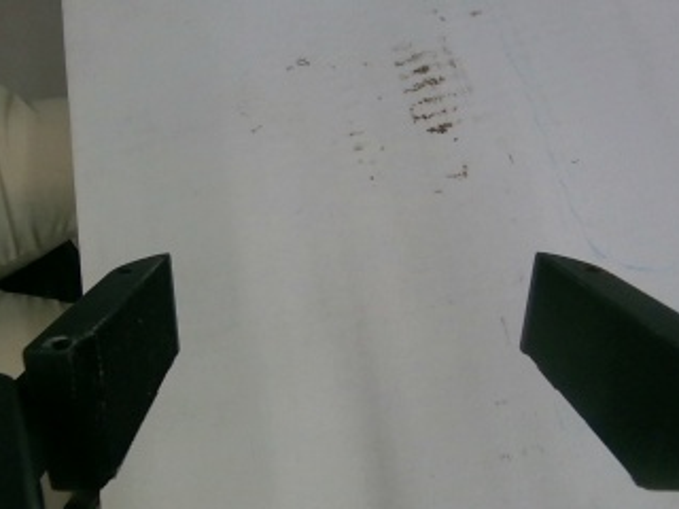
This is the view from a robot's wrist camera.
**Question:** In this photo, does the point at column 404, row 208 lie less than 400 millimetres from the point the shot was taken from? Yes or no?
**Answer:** yes

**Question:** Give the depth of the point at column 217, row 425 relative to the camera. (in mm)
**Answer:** 244

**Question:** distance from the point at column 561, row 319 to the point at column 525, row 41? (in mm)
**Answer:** 284

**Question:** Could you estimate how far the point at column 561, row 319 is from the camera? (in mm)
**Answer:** 92

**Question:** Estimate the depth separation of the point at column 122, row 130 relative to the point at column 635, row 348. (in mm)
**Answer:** 219

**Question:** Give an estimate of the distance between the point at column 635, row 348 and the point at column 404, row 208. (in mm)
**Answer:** 210

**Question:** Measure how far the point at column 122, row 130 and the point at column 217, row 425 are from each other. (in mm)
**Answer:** 197

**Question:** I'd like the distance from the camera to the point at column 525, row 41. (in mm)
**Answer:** 316

